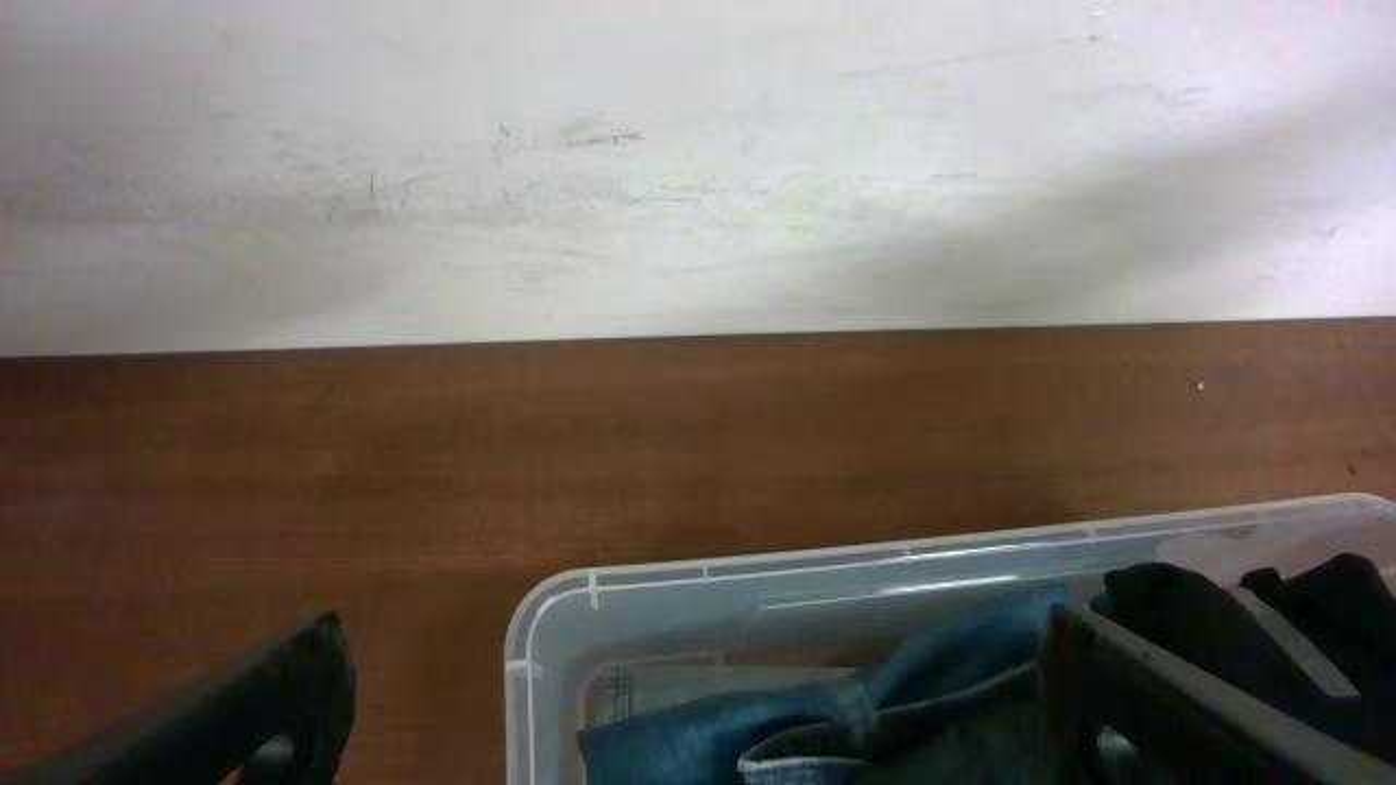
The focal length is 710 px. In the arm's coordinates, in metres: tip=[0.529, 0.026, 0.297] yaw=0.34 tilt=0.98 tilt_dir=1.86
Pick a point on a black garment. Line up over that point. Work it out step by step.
Black garment: pixel (1170, 602)
Spot straight below the gripper: (655, 743)
Offset right in the image ≈ 0.216 m
Offset up in the image ≈ 0.055 m
Image right, in the arm's axes = (cos(yaw), sin(yaw)) = (cos(0.34), sin(0.34)) = (0.943, 0.333)
Image up, in the arm's axes = (-sin(yaw), cos(yaw)) = (-0.333, 0.943)
Move = offset right × image right + offset up × image up = 0.216 × (0.943, 0.333) + 0.055 × (-0.333, 0.943) = (0.185, 0.124) m
Goal = tip + move = (0.529, 0.026) + (0.185, 0.124) = (0.714, 0.150) m
Length of the move = √(0.185² + 0.124²) = 0.223 m
Lined up before the move (within 0.02 m)? 0.223 ≥ 0.02, so no
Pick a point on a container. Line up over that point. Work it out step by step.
Container: pixel (709, 609)
Spot straight below the gripper: (655, 743)
Offset right in the image ≈ 0.020 m
Offset up in the image ≈ 0.049 m
Image right, in the arm's axes = (cos(yaw), sin(yaw)) = (cos(0.34), sin(0.34)) = (0.943, 0.333)
Image up, in the arm's axes = (-sin(yaw), cos(yaw)) = (-0.333, 0.943)
Move = offset right × image right + offset up × image up = 0.020 × (0.943, 0.333) + 0.049 × (-0.333, 0.943) = (0.003, 0.053) m
Goal = tip + move = (0.529, 0.026) + (0.003, 0.053) = (0.532, 0.079) m
Length of the move = √(0.003² + 0.053²) = 0.053 m
Lined up before the move (within 0.02 m)? 0.053 ≥ 0.02, so no
